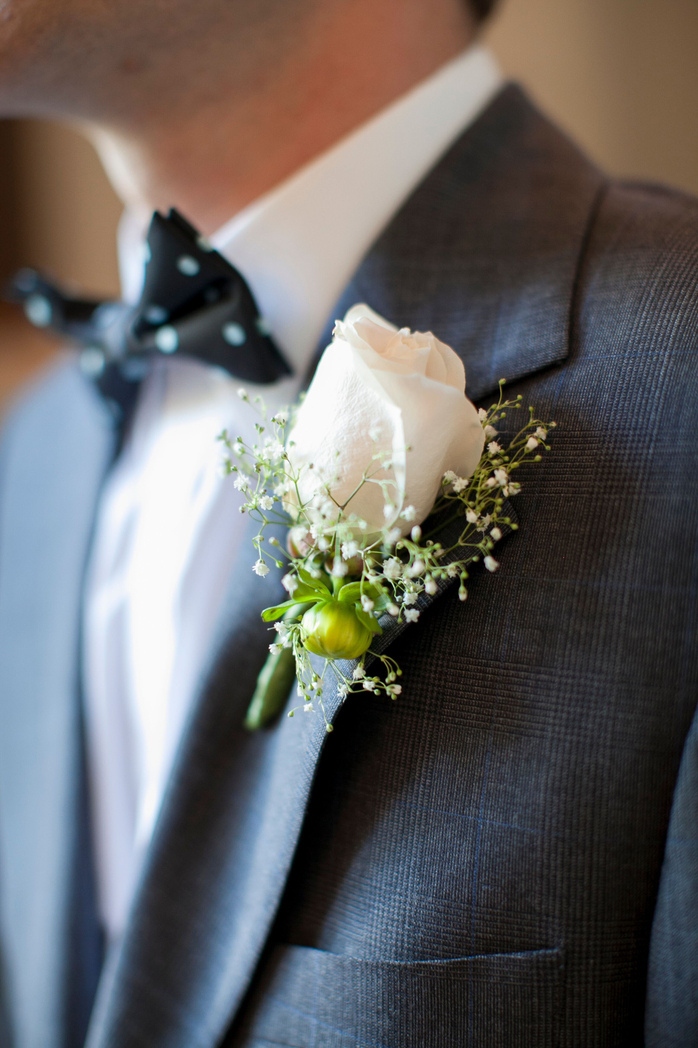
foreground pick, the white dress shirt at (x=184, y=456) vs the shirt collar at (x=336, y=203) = shirt collar
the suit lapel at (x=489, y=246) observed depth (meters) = 0.23
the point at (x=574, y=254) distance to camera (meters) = 0.22
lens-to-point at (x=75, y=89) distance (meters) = 0.25
